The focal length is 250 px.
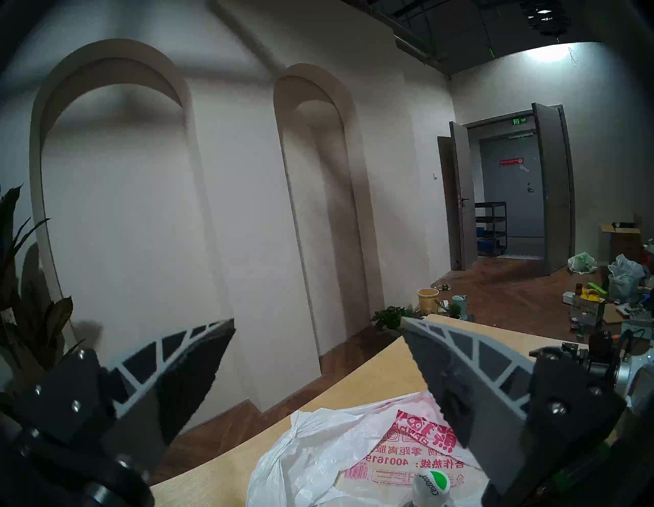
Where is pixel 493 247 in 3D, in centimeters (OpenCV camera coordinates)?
(296.7, -8.0, 405.8)

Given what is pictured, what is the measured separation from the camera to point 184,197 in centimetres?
134.6

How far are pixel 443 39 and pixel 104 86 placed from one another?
4.961 meters

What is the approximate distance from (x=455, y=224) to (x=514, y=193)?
8.546 feet

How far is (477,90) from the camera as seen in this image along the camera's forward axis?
350.2 centimetres

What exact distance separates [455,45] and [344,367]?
524.2 centimetres

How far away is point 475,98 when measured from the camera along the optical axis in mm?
3569

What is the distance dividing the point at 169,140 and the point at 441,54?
4207 mm

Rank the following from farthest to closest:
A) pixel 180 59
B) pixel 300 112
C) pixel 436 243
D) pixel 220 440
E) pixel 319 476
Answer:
1. pixel 436 243
2. pixel 300 112
3. pixel 220 440
4. pixel 180 59
5. pixel 319 476

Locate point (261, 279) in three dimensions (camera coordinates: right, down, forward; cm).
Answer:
(-36.0, 16.1, 145.7)

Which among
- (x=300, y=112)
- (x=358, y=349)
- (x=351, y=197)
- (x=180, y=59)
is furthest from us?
(x=351, y=197)

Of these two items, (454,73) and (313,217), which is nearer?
(313,217)

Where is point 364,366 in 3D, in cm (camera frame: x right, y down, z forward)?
(10.9, 29.4, 62.3)

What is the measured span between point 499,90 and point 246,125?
4.075m

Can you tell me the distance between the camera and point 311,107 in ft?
6.239

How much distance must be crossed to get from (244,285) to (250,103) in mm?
1063

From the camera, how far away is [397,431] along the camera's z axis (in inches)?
15.87

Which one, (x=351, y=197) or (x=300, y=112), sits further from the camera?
(x=351, y=197)

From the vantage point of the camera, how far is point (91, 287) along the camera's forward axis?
106.1 centimetres

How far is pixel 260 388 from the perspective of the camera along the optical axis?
145.9 cm

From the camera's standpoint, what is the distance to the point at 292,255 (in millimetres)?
1590

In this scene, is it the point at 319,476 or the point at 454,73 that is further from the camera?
the point at 454,73

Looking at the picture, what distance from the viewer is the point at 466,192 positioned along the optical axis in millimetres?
3570
